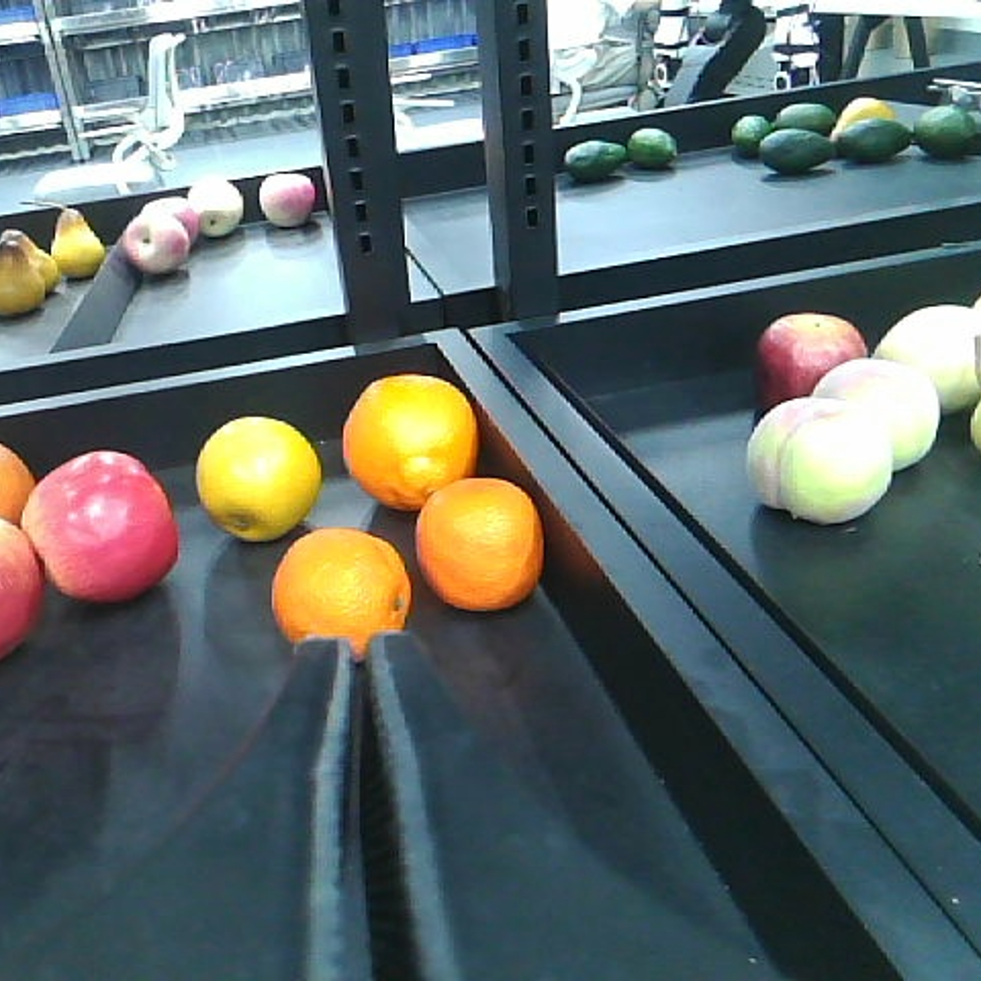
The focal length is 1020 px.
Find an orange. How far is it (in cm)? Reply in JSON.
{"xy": [340, 591], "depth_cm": 52.4}
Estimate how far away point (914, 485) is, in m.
0.65
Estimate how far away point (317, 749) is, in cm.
9.0
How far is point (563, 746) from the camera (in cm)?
48.4
